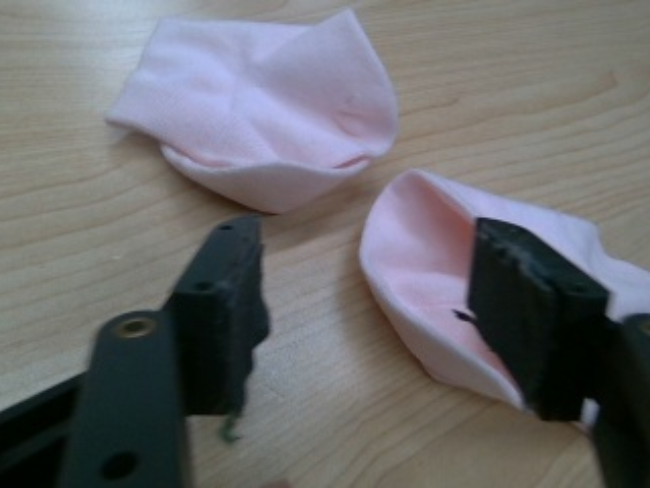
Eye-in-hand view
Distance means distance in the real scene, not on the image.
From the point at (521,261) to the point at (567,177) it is 14.6 cm.
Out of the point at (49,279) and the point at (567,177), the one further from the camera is the point at (567,177).
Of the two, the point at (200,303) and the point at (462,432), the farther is the point at (462,432).
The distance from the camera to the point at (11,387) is 10.3 cm.
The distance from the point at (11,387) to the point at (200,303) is 6.8 cm.
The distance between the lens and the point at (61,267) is 12.2 cm.
